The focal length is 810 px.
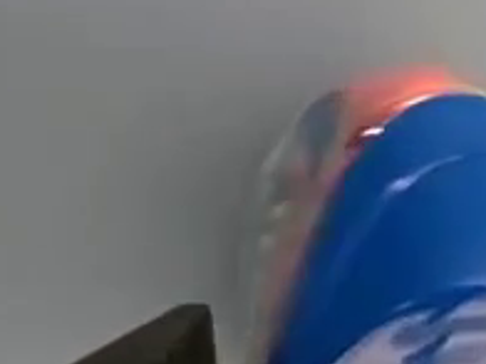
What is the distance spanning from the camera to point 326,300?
0.273 ft

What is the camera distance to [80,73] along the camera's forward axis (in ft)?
0.523

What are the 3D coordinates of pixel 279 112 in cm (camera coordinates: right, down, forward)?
(0.8, -1.4, 16.1)

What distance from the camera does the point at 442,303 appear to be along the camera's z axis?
78mm

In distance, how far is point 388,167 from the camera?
0.091 metres

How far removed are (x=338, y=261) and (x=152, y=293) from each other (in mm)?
88

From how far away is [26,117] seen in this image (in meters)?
0.161

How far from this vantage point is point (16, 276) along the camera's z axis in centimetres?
16.6

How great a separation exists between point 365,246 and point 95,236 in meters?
0.090

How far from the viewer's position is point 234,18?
0.158 meters

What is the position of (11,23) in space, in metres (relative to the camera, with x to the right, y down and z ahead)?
(-0.041, -0.028, 0.158)

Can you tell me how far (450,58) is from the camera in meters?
0.160

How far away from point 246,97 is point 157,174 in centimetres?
2.3

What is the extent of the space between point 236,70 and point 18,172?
1.77 inches

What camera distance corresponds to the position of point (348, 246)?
0.085 metres

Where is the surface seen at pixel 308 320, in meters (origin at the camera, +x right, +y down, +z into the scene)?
(0.007, 0.014, 0.084)
